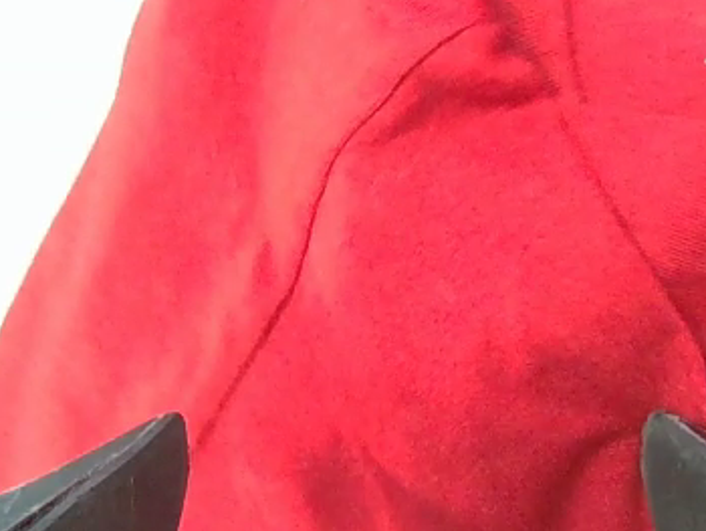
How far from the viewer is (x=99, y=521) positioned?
0.108m

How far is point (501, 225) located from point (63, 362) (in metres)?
0.126

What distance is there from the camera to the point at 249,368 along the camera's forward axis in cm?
18.8

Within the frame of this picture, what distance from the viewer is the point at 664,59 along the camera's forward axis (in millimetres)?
150

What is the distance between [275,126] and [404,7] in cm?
4.1

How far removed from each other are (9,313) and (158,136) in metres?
0.072

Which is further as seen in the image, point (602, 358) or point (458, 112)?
point (458, 112)

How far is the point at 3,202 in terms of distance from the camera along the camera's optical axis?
9.35 inches

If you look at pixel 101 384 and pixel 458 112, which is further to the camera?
pixel 101 384

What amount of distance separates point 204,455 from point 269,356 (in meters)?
0.030

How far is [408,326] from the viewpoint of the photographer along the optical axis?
162 mm

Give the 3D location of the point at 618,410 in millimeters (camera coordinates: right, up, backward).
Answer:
(50, -27, -145)

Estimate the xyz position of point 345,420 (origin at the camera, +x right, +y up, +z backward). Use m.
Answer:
(-0.001, -0.034, -0.171)

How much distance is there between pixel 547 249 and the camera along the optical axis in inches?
6.04

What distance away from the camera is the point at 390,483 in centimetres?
16.5

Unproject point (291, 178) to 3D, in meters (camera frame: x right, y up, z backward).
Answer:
(-0.014, 0.019, -0.185)

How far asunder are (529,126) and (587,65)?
1.6cm

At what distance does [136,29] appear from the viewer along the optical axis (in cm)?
21.0

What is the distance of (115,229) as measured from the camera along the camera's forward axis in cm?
20.8

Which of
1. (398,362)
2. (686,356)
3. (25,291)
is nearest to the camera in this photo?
(686,356)

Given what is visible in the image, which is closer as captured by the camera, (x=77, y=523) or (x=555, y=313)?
(x=77, y=523)

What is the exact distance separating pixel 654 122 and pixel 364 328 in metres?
0.070

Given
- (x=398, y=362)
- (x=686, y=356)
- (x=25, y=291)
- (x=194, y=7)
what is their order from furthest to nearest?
(x=25, y=291) → (x=194, y=7) → (x=398, y=362) → (x=686, y=356)
